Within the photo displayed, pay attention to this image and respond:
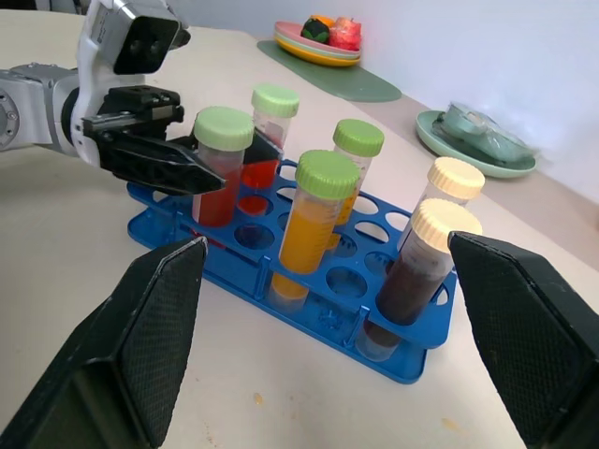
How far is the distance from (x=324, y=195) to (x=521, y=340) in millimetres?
139

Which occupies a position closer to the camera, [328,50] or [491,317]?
[491,317]

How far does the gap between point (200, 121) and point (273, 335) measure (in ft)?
0.482

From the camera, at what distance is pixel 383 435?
0.705ft

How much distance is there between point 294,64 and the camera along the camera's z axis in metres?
0.748

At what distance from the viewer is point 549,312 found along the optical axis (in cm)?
6.4

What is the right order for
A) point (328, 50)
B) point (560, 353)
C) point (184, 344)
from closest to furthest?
point (560, 353) → point (184, 344) → point (328, 50)

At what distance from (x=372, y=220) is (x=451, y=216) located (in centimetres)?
11.8

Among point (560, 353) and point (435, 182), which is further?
point (435, 182)

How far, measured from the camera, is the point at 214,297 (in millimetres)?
267

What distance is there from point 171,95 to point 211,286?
14.3 cm

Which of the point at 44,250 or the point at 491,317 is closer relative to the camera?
the point at 491,317

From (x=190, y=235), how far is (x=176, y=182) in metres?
0.070

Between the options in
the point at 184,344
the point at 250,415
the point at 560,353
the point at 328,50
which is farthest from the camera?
the point at 328,50

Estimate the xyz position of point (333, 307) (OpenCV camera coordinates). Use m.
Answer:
(0.028, 0.058, 0.261)

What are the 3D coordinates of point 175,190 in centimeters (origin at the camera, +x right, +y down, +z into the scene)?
(-7.1, -2.1, 22.3)

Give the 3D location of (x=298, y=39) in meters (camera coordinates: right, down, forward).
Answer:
(0.010, -0.371, 0.736)

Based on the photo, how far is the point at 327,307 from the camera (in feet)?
0.857

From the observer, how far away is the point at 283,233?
0.883ft

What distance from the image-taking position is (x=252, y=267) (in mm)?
274

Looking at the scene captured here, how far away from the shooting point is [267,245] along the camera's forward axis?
0.871ft

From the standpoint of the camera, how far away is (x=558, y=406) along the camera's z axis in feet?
0.201

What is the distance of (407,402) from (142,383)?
8.49 inches
